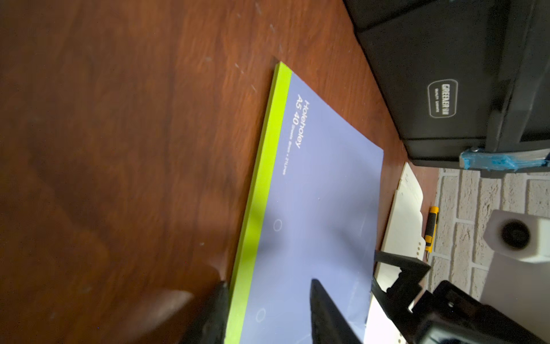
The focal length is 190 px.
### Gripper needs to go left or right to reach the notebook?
right

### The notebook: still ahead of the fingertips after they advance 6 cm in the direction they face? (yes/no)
no

